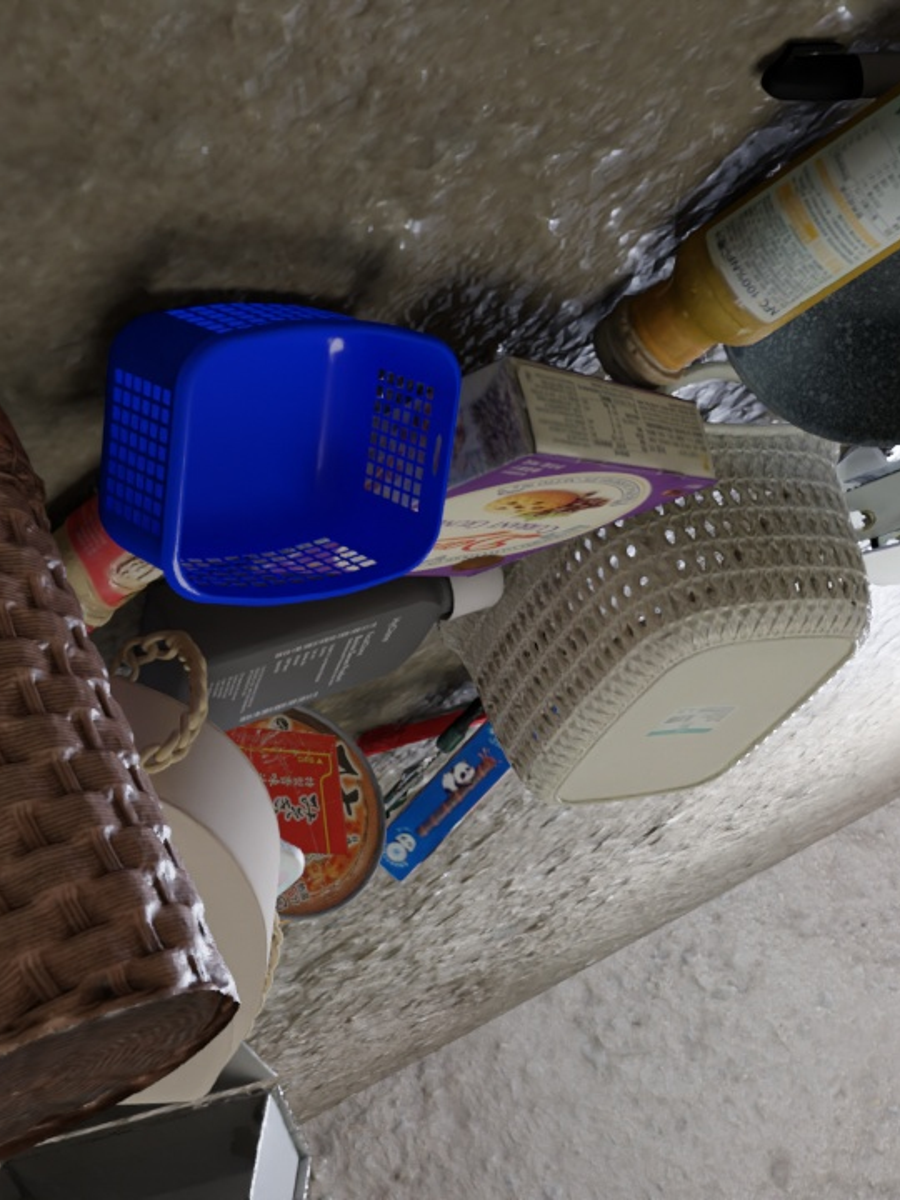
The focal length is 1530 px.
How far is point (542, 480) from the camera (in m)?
0.620
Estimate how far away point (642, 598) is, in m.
0.742
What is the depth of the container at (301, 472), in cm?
51.9
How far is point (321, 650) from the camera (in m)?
0.703
